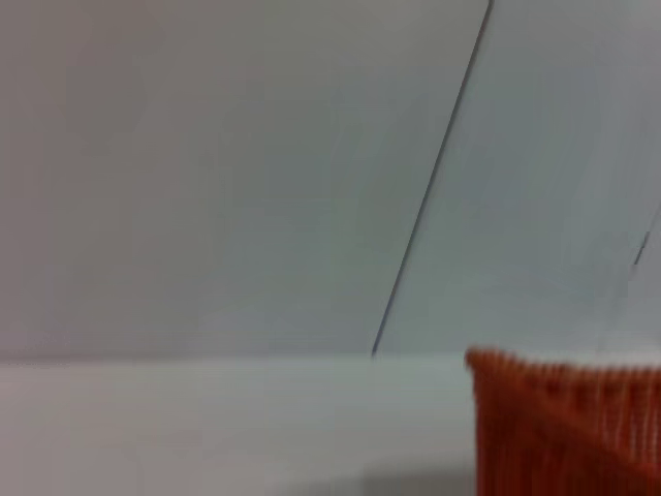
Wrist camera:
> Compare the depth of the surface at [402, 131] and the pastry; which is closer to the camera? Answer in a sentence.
I don't see any pastry in this image.
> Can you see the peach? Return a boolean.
False
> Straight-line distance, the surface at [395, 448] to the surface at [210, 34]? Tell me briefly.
approx 30.1 cm
